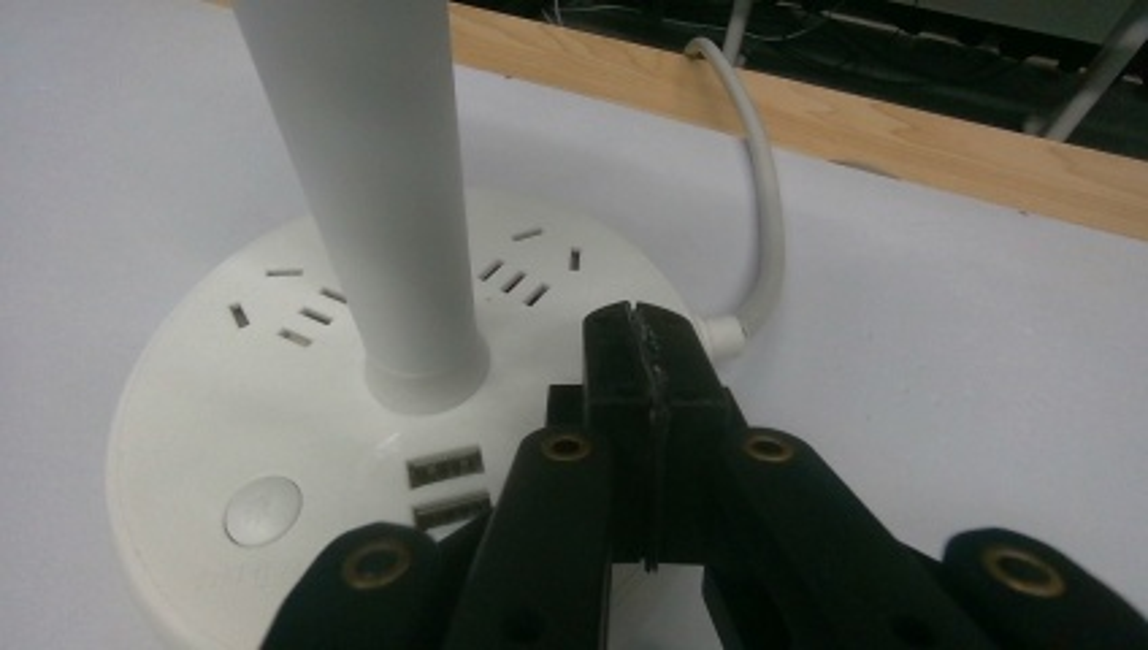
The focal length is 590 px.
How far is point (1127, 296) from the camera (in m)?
0.19
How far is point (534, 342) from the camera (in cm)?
12.3
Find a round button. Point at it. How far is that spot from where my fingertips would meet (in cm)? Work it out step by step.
Where the fingertips would meet: pixel (619, 358), depth ≈ 11.2 cm
Round button: pixel (263, 513), depth ≈ 9.8 cm
Forward = object depth - fingertip depth = 9.8 - 11.2 = -1.4 cm
Right of the fingertips ≈ -6.1 cm
Down from the fingertips ≈ 2.5 cm
Straight-line distance = √(forward² + right² + down²) = √((-1.4)² + (-6.1)² + 2.5²) = 6.7 cm
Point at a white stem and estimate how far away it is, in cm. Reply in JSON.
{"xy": [366, 174], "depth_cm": 7.3}
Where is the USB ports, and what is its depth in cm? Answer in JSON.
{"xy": [445, 469], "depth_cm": 10.4}
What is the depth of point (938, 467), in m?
0.14
